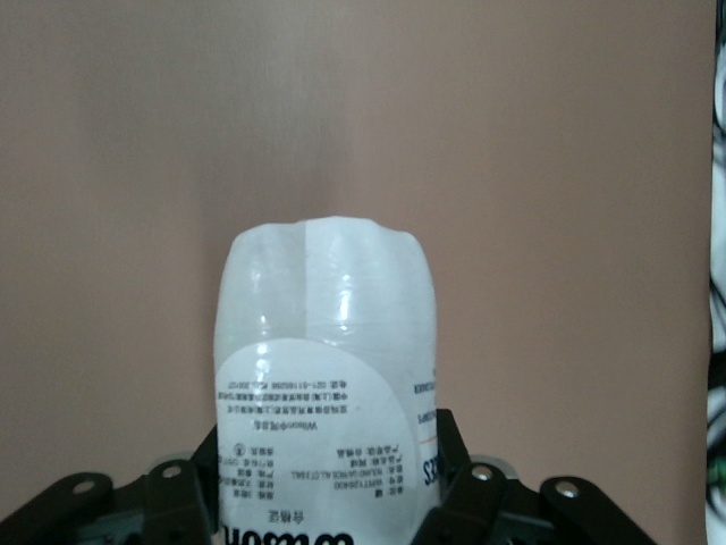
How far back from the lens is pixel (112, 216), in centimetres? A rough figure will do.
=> Approximately 27 cm.
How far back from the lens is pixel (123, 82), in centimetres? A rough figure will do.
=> Approximately 26 cm.
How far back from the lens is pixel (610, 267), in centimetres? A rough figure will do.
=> Approximately 34 cm.
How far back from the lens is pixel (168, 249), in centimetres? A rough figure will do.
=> Approximately 27 cm.
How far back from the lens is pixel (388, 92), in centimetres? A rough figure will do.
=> Approximately 29 cm.
